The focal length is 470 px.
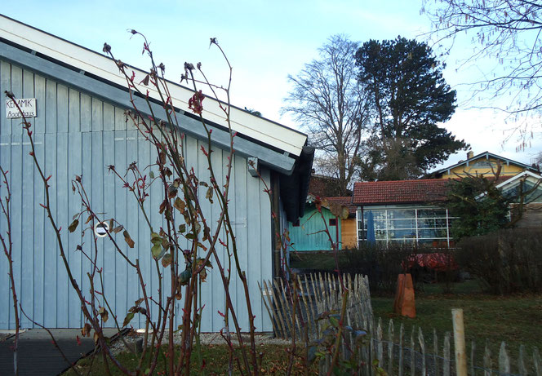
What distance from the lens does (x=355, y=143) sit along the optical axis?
1495 inches

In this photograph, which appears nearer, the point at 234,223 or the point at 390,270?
the point at 234,223

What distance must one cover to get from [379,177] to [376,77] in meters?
9.13

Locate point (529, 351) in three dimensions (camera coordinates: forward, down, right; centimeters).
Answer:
(688, 240, 380)

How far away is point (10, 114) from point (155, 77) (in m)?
7.08

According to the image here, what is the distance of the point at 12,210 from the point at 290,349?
23.0 ft

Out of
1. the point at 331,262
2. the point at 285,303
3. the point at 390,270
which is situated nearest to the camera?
the point at 285,303

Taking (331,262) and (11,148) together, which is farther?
(331,262)

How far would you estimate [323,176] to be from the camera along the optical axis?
38281 millimetres

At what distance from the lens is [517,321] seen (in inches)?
348

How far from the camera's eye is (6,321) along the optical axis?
7449mm

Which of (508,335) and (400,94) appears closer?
(508,335)

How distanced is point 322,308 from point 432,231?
21.7 metres

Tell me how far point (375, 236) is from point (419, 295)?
1352 centimetres

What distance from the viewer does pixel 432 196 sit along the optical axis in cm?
2469

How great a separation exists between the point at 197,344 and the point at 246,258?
17.8ft

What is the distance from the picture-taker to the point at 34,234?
7.51 metres

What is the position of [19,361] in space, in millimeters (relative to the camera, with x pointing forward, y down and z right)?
(5789, 2153, -3118)

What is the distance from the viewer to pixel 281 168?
6711 mm

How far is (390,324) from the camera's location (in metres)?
3.82

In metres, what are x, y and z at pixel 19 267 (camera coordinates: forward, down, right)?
(7.50, 1.28, -4.03)

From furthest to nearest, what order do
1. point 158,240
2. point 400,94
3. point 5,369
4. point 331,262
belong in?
point 400,94
point 331,262
point 5,369
point 158,240

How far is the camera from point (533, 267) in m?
11.5
